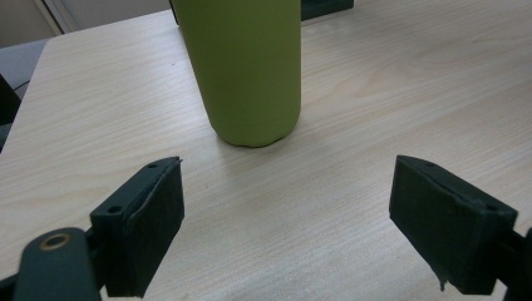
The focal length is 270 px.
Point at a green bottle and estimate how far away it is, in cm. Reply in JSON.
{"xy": [241, 33], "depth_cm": 14.0}
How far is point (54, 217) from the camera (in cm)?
17.0
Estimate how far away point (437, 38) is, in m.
0.292
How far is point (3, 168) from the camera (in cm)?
20.7
